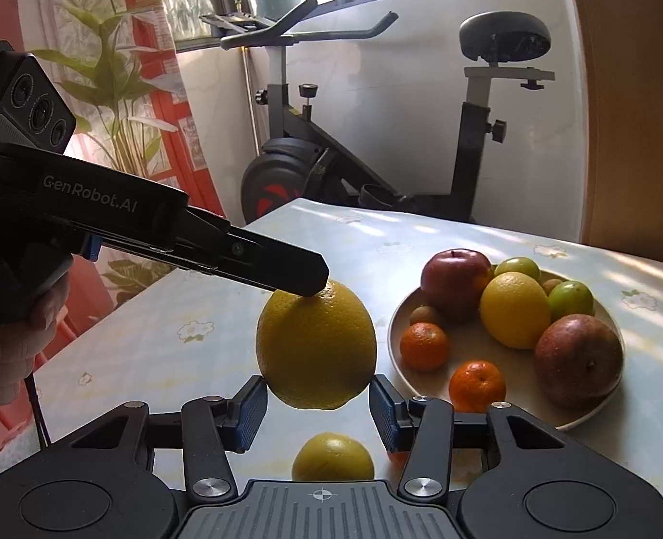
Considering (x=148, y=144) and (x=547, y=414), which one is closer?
(x=547, y=414)

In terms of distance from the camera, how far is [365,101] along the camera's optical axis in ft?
3.73

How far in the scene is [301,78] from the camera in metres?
1.21

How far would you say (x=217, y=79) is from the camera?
1197 mm

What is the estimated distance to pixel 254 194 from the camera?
121.7cm

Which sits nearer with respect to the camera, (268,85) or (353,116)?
(268,85)

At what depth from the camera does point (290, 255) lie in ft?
0.44

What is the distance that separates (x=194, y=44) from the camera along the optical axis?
112.0cm

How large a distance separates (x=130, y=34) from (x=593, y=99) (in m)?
0.93

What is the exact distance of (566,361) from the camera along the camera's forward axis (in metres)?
0.18

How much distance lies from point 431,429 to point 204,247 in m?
0.09

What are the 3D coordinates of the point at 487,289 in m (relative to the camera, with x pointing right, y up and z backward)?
(0.122, -0.014, -0.264)

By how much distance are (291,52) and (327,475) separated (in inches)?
53.75

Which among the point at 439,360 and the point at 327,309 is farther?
the point at 439,360

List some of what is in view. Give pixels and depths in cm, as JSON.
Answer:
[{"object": "held fruit", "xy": [317, 344], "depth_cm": 12.4}, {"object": "exercise bike", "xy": [316, 163], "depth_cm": 99.5}, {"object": "plate", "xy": [395, 346], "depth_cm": 27.0}]

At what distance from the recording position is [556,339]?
0.631ft

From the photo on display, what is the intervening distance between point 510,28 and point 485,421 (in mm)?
690

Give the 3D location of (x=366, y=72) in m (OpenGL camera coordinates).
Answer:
(0.121, 0.661, -1.075)
